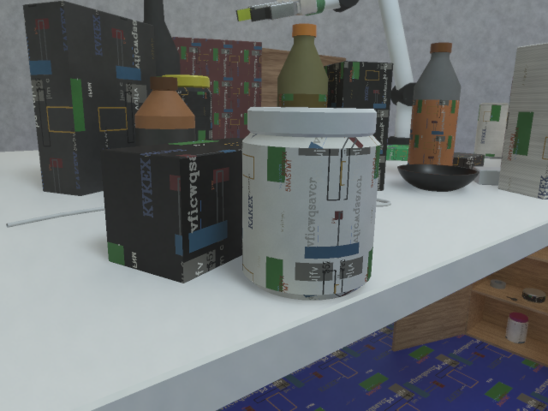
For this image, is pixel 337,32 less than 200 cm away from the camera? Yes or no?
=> No.
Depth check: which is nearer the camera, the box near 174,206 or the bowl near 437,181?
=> The box is the nearer one.
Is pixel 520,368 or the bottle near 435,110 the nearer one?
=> the bottle near 435,110
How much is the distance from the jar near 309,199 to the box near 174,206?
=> Approximately 8.4 cm.
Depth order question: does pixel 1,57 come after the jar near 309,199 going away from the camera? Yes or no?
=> Yes.
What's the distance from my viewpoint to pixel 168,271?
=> Its depth is about 26.8 cm.
